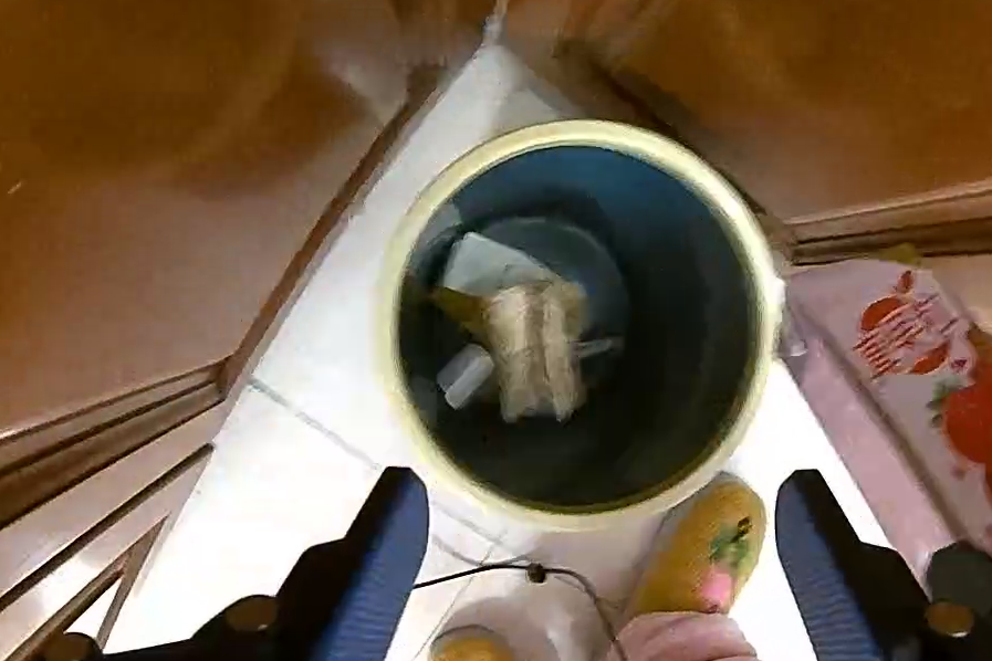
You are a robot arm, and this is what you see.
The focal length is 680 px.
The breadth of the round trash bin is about 23.3 centimeters.
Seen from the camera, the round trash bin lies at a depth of 49.3 centimeters.
